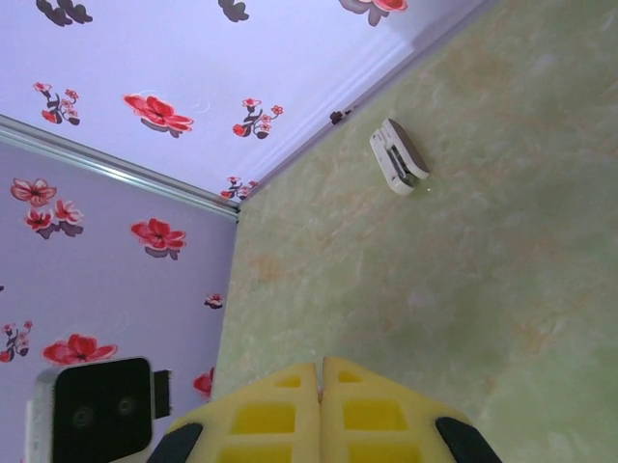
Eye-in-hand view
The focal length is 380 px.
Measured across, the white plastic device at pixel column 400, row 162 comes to 4.5 cm.
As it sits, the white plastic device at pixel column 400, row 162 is 3.0 cm tall.
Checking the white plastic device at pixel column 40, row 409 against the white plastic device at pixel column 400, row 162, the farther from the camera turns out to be the white plastic device at pixel column 400, row 162.
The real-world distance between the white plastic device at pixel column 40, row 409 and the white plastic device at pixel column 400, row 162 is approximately 37.5 cm.
